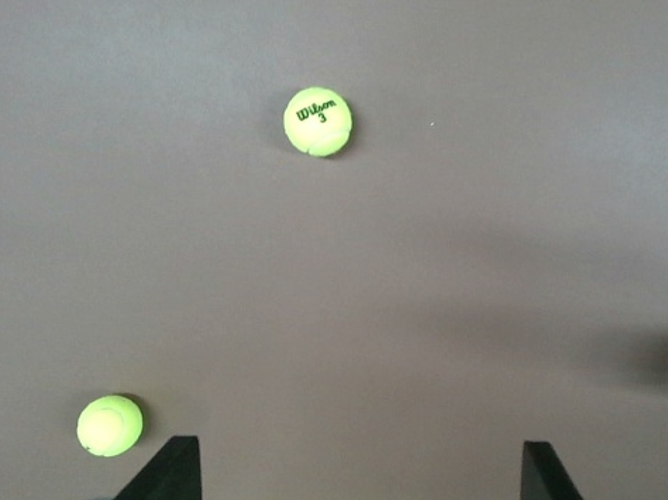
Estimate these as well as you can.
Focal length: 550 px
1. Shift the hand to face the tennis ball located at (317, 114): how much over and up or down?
Approximately 6.7 cm to the left and 17.6 cm up.
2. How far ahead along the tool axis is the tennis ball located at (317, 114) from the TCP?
Roughly 38.7 cm ahead of the tips.
